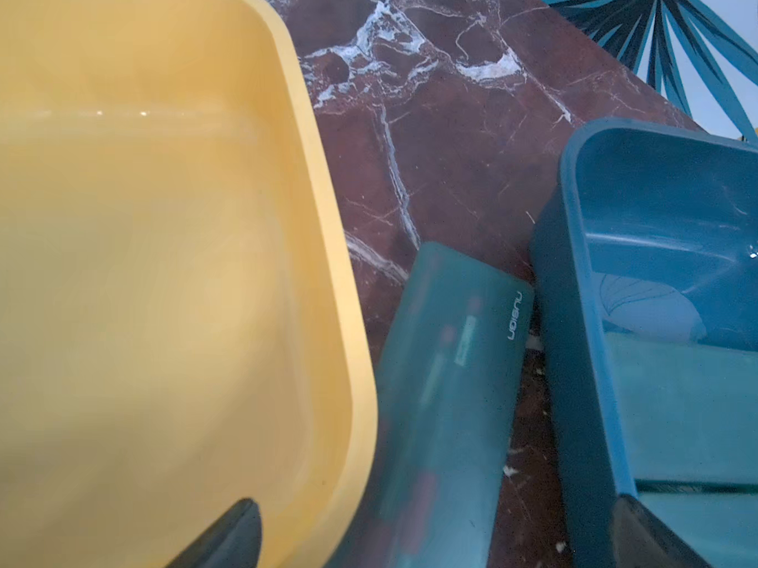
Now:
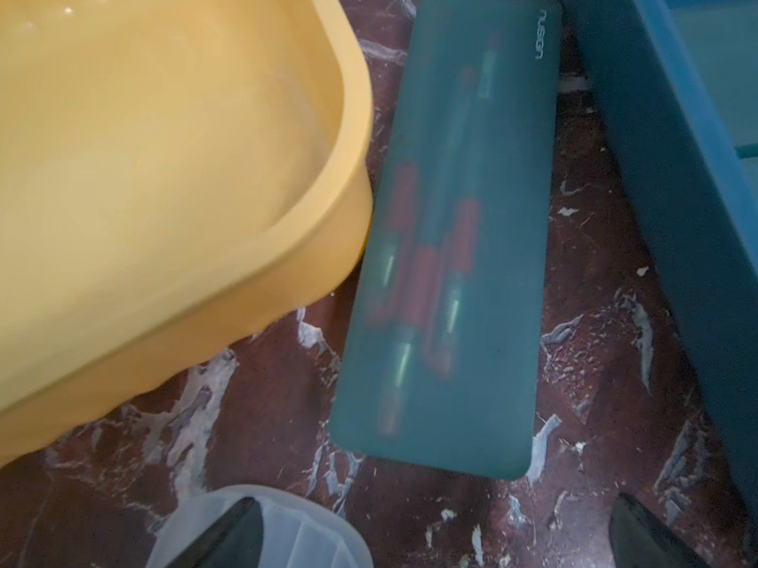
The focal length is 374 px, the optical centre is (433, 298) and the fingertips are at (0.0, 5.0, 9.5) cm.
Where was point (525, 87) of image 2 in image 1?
[495, 361]
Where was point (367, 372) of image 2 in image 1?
out of view
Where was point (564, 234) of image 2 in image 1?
[503, 494]
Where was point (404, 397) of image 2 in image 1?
out of view
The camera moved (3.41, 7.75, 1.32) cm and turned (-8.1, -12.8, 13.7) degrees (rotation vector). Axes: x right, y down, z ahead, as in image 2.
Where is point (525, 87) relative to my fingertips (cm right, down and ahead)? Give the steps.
Same point in image 1: (495, 361)
Lens distortion: small, but non-square pixels can throw off triangulation
Estimated depth ≈ 16.1 cm
Right of the camera ≈ 3.9 cm
Down from the camera ≈ -8.5 cm
Offset = (right, down, depth) - fingertips = (3.9, -8.5, 16.1) - (0.0, 5.0, 9.5) = (3.9, -13.5, 6.6) cm
If I closed now, would that point be between the fingertips? no
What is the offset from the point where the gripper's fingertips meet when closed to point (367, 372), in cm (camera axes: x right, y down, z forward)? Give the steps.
Same point in image 1: out of view, so can't triangulate
Estimated depth ≈ 13.1 cm
Right of the camera ≈ -2.3 cm
Down from the camera ≈ 2.4 cm
Offset = (right, down, depth) - fingertips = (-2.3, 2.4, 13.1) - (0.0, 5.0, 9.5) = (-2.3, -2.6, 3.6) cm
If I closed now, would that point be between the fingertips? no
